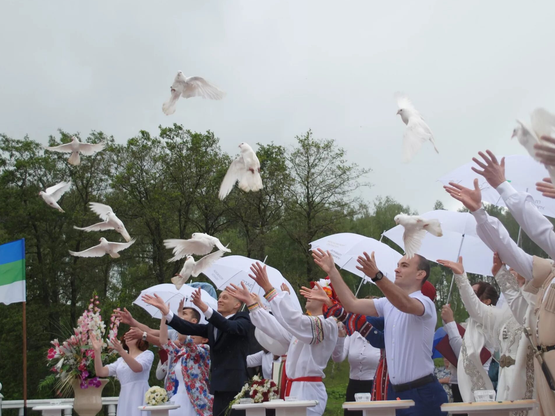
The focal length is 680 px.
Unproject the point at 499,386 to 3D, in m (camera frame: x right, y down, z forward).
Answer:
(1.60, 1.28, 4.81)

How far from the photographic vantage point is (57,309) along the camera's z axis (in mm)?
23617

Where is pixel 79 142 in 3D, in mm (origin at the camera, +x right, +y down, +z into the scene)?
(-2633, -865, 9234)

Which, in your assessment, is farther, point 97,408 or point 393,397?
point 97,408

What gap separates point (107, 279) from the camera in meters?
25.6

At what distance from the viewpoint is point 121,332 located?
79.8 feet

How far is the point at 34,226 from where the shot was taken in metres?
23.8

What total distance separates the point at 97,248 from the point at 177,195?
1420 centimetres

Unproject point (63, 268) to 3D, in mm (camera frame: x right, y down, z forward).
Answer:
(-7368, 2089, 23866)

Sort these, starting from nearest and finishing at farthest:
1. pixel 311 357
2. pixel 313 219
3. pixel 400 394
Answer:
1. pixel 400 394
2. pixel 311 357
3. pixel 313 219

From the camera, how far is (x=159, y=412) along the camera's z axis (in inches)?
250

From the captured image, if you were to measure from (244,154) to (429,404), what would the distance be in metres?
3.21

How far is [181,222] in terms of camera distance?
74.5ft

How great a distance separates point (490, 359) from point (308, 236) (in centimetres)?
1495

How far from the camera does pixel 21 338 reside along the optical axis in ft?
81.7

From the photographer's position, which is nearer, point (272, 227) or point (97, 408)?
point (97, 408)

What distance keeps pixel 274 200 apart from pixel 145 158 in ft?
15.9

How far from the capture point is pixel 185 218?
74.5 feet

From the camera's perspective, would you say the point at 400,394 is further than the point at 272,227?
No

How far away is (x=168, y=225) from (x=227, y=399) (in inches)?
661

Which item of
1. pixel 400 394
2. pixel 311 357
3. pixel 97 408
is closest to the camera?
pixel 400 394

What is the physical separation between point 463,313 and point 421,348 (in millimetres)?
20792

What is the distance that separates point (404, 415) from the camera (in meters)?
4.46
